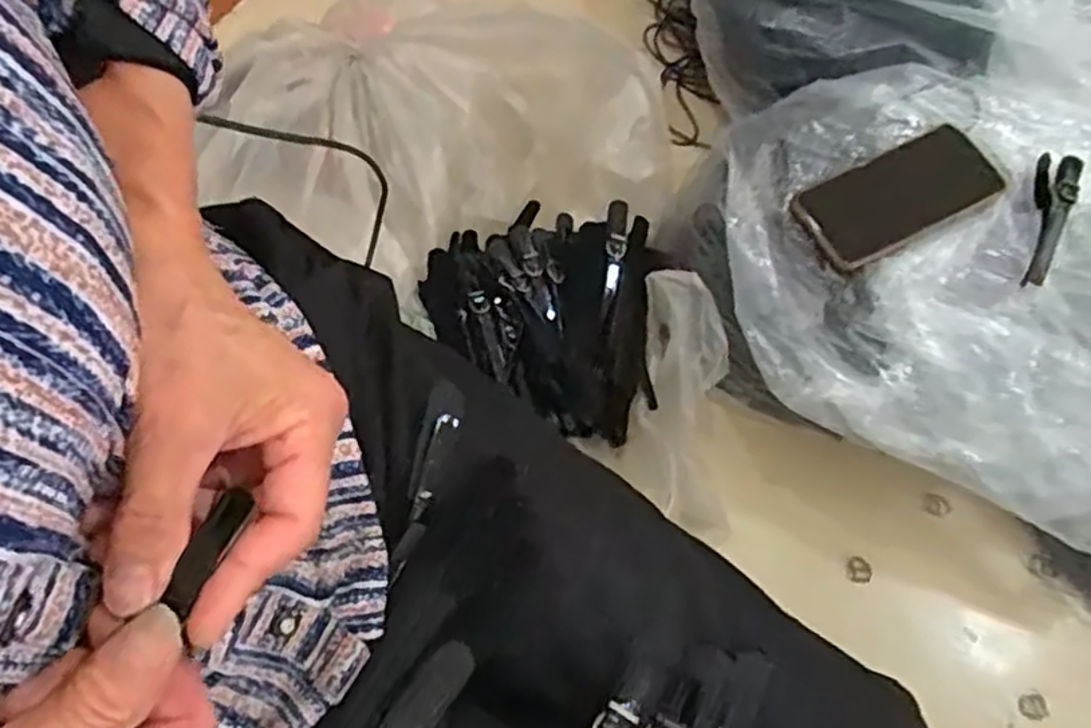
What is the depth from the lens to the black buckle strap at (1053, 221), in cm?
68.4
